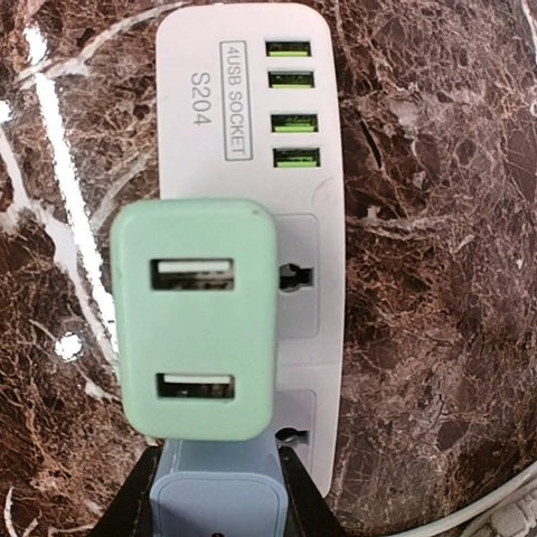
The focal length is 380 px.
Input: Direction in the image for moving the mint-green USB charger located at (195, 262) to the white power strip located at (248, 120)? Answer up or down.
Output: up
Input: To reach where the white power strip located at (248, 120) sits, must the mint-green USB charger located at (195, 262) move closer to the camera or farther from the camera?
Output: farther
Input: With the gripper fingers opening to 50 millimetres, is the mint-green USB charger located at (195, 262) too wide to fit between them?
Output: no
